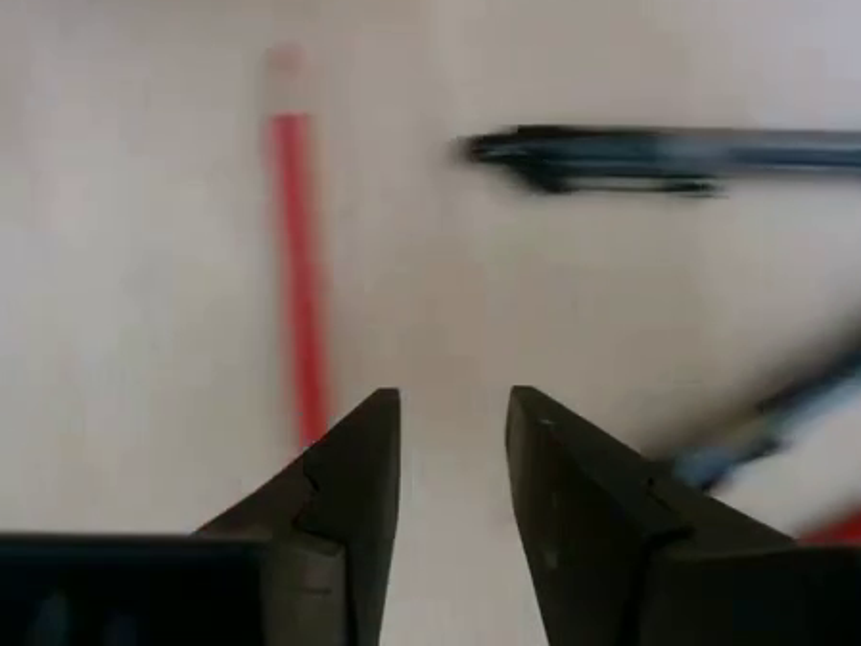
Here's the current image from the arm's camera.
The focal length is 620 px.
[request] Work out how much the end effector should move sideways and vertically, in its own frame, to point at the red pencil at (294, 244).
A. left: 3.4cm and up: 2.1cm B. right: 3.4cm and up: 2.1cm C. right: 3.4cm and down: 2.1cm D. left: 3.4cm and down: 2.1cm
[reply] A
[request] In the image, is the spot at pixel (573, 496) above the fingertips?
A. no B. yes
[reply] A
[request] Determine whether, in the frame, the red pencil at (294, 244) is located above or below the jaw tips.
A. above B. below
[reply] A
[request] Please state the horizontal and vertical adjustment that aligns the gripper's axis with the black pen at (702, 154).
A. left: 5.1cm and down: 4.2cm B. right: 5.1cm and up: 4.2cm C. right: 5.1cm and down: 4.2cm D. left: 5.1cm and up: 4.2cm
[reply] B
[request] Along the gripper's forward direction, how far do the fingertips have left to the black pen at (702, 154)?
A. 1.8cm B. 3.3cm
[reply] B
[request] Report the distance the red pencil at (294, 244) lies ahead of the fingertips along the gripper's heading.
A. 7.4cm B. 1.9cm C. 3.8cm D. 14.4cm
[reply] C
